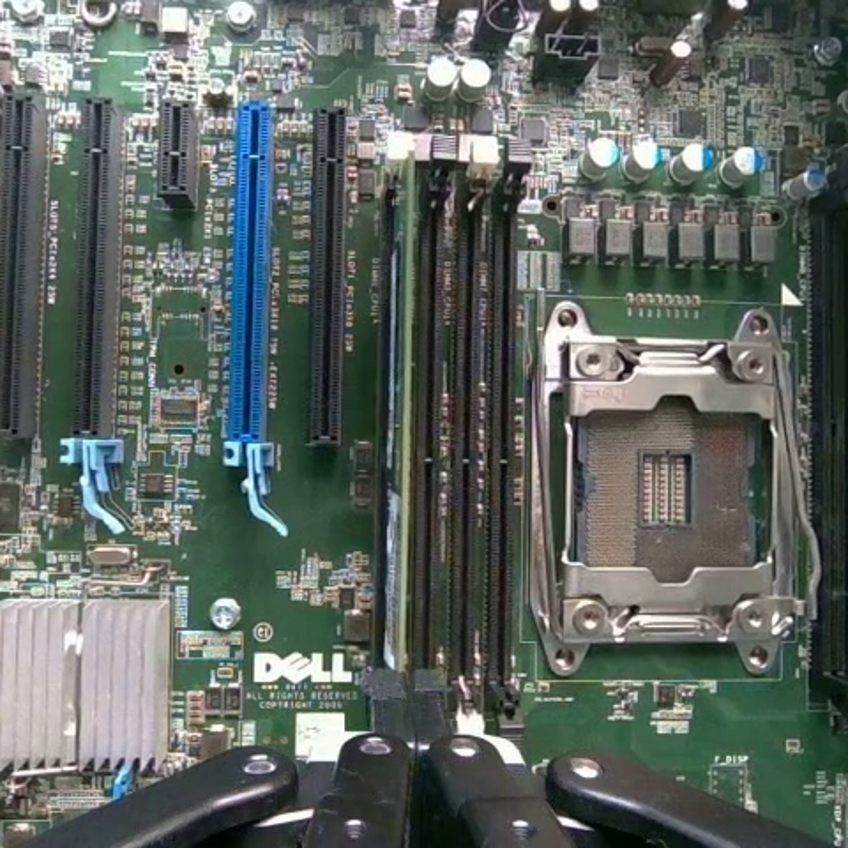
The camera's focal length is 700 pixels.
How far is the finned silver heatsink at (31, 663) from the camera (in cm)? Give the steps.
Real size ≈ 4.2 cm
Endpoints: (30, 766), (33, 600)
Apparent size = √((33 − 30)² + (766 − 600)²) = 166 px
Distance = focal length × real size / apparent size = 700 × 4.2 / 166 = 17.7 cm
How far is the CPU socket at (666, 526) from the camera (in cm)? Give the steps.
Real size ≈ 8.4 cm
Endpoints: (666, 340), (666, 642)
Apparent size = 642 − 340 = 302 px
Distance = focal length × real size / apparent size = 700 × 8.4 / 302 = 19.5 cm
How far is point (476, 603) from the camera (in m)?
0.190
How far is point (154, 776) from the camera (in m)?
0.186
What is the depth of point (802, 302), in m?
0.202
